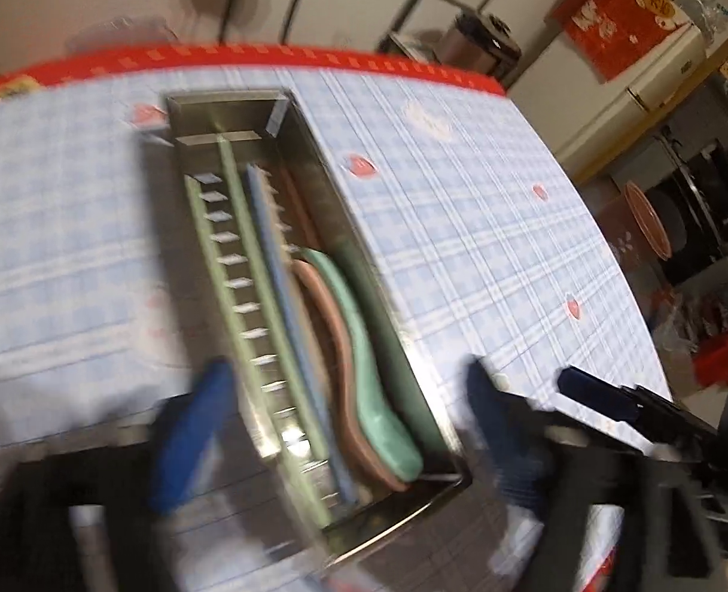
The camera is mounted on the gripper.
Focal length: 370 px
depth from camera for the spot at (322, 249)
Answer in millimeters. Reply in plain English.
Somewhere near 236 mm.
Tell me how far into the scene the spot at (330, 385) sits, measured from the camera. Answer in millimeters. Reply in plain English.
The spot at (330, 385) sits about 205 mm away.
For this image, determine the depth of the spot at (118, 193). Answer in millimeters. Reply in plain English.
About 191 mm from the camera.
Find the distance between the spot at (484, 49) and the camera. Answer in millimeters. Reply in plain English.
Estimated at 967 mm.
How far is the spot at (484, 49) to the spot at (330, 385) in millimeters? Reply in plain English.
roughly 1217 mm
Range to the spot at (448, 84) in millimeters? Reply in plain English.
Roughly 447 mm from the viewpoint.
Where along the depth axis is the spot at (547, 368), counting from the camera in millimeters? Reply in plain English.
About 304 mm from the camera.
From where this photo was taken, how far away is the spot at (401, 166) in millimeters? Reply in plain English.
Roughly 318 mm from the viewpoint.
